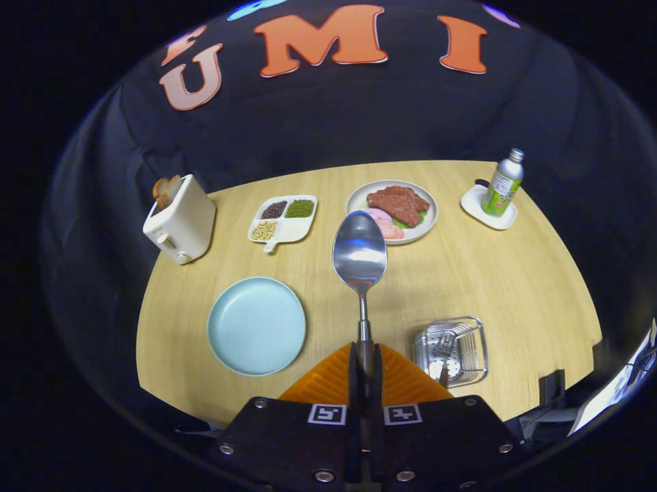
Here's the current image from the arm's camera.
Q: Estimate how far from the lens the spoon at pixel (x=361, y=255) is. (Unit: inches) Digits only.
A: 6.2
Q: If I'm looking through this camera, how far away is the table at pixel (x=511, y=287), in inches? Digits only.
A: 12.6
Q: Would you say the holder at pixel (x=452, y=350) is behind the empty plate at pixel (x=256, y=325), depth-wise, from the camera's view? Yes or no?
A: No
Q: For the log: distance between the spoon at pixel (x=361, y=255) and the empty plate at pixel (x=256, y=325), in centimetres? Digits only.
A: 33.4
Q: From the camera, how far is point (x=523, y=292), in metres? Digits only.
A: 0.304
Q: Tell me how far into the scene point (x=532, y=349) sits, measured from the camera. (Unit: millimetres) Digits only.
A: 233
